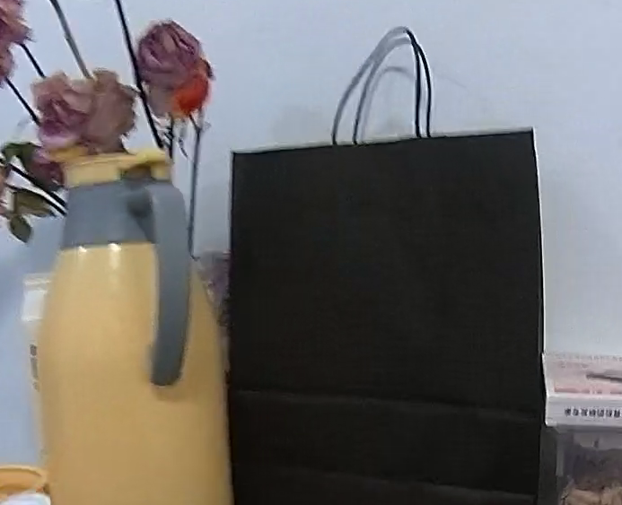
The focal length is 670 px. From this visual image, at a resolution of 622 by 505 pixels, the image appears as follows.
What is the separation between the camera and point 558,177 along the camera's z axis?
56.0 cm

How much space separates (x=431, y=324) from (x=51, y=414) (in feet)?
0.933

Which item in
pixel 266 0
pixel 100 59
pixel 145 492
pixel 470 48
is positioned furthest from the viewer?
pixel 100 59

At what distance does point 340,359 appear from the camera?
1.702 ft

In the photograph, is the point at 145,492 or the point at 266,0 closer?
the point at 145,492

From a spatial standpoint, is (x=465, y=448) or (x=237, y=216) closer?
(x=465, y=448)

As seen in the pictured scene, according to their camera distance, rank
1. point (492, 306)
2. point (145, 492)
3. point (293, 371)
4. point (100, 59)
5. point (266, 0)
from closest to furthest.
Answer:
point (145, 492) → point (492, 306) → point (293, 371) → point (266, 0) → point (100, 59)

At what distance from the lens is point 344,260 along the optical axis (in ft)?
1.714

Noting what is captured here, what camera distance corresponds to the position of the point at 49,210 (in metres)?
0.581

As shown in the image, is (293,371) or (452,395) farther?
(293,371)

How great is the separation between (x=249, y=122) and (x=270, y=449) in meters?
0.323

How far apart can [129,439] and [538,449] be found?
293mm

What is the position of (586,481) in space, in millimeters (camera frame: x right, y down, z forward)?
(200, 154, 429)

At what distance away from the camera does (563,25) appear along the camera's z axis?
1.818ft

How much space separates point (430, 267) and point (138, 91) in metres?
0.264

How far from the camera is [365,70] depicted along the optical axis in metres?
0.618

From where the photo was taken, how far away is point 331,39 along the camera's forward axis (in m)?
0.633

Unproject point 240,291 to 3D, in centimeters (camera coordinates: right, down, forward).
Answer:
(-5.9, 3.2, 55.3)

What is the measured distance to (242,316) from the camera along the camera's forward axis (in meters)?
0.551

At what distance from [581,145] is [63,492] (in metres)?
0.508

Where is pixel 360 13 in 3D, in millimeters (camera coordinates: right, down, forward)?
(49, -235, 622)

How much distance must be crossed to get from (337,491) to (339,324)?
13.4 centimetres

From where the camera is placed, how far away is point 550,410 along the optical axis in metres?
0.406
